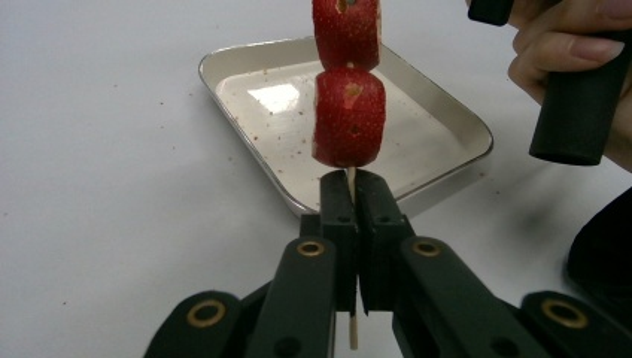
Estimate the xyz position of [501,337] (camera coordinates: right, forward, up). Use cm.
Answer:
(2.5, 4.4, -2.2)

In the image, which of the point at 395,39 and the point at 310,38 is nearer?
the point at 310,38

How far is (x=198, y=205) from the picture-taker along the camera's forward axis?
15.3 centimetres

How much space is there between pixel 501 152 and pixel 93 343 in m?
0.248

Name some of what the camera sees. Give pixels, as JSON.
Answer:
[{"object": "skewer", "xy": [352, 328]}]

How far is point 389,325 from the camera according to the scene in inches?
5.15

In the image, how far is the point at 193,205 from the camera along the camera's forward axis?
0.152 metres

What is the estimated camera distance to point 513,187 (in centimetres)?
20.3

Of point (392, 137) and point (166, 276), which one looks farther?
point (392, 137)

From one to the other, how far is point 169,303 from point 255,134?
3.92 inches

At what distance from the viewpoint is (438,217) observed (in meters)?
0.176

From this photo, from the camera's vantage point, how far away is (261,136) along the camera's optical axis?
0.614 feet

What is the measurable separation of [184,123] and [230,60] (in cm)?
5.8

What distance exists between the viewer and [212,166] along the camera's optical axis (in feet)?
0.558

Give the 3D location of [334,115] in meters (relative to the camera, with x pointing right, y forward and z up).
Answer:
(0.004, 0.078, 0.015)

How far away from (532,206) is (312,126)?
143 mm

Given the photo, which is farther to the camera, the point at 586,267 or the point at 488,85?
the point at 488,85

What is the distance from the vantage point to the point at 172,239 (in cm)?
13.9
